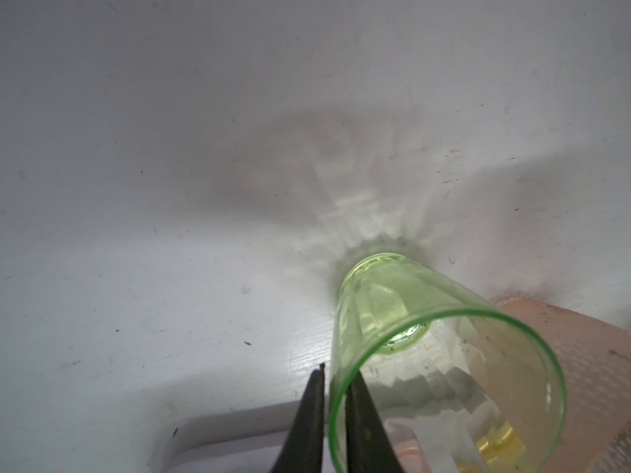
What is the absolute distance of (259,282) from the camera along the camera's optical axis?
0.148 meters

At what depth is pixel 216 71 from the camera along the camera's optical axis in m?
0.124

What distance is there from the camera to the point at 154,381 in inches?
6.31

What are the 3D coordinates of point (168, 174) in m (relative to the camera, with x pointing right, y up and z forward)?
(-0.071, 0.028, 0.135)

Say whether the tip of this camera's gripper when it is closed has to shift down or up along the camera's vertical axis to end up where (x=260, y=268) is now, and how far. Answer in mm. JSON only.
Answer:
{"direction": "up", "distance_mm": 33}

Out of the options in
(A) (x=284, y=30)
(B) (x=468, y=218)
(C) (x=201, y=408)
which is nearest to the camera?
(A) (x=284, y=30)

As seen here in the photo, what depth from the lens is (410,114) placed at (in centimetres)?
12.9

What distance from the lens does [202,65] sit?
4.87 inches

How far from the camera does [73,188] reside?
13.6 cm

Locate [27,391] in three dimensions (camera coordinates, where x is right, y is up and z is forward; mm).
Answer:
(-157, -79, 160)

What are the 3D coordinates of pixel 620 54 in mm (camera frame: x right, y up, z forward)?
(154, 86, 121)

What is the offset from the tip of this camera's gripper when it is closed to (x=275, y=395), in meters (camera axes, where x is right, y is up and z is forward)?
(-0.030, -0.041, 0.071)

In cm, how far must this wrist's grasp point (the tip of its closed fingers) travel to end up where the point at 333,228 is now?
7.2

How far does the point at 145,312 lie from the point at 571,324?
0.211 m

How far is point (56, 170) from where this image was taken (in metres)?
0.134

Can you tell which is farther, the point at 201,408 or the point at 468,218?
the point at 201,408

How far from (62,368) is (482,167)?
249 mm

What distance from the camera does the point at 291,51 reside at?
0.122 metres

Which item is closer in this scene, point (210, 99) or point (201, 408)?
point (210, 99)

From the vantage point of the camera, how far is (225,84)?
4.94 inches

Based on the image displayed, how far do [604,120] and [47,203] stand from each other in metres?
0.283

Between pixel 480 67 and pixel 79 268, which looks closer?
pixel 480 67

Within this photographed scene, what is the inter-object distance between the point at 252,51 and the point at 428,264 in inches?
5.28

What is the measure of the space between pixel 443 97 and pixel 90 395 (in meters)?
0.243

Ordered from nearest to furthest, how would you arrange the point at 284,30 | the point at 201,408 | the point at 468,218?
the point at 284,30 < the point at 468,218 < the point at 201,408

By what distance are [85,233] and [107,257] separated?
14mm

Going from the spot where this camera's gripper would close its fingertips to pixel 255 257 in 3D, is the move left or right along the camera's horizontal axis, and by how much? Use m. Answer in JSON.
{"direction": "left", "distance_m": 0.038}
